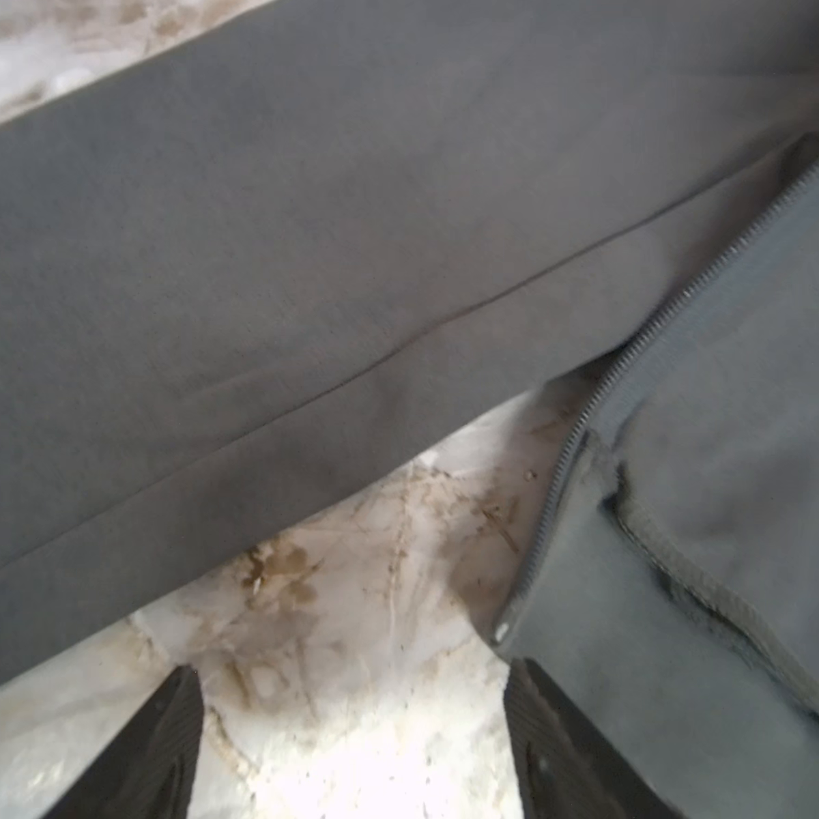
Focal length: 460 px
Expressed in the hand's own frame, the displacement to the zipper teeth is 10.0 cm right, 5.6 cm up and 7.8 cm forward.
